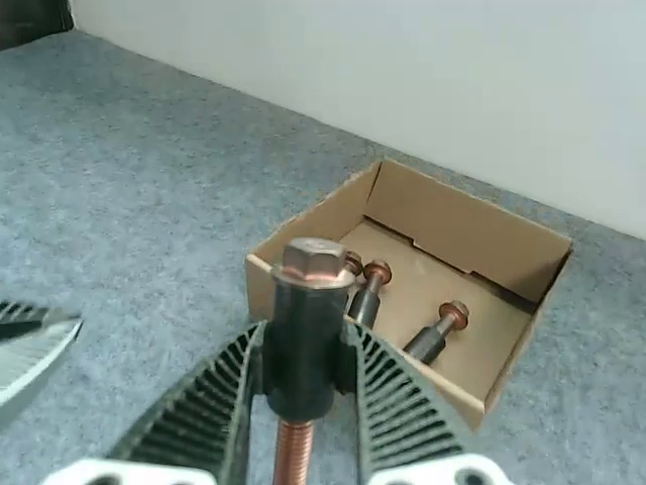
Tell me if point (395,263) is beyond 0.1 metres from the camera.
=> Yep
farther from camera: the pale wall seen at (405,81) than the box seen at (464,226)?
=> Yep
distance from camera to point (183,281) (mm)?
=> 314 millimetres.
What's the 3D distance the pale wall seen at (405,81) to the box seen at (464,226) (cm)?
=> It comes to 18.4 centimetres.
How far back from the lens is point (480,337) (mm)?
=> Approximately 299 millimetres.
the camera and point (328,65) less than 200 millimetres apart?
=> Nope
